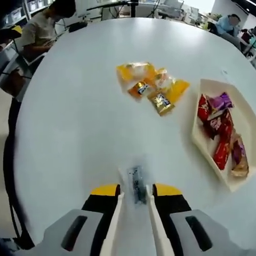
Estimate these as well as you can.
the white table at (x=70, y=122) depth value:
17 centimeters
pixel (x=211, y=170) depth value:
13 centimeters
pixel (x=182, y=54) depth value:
23 centimeters
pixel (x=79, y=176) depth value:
14 centimeters
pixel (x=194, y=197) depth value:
12 centimeters
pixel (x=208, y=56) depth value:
24 centimeters
